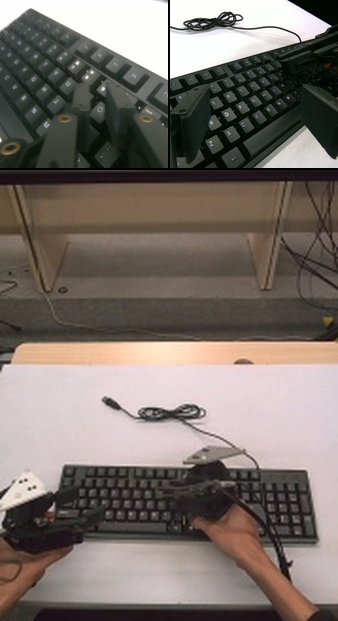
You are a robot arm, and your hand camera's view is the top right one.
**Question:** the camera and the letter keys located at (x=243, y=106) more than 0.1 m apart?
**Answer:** Yep.

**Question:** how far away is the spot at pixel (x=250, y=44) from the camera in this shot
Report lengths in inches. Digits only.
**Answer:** 12.1

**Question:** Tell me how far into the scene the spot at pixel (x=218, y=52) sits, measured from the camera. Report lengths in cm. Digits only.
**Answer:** 26.0

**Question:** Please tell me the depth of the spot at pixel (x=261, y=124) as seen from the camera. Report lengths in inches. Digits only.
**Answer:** 6.5

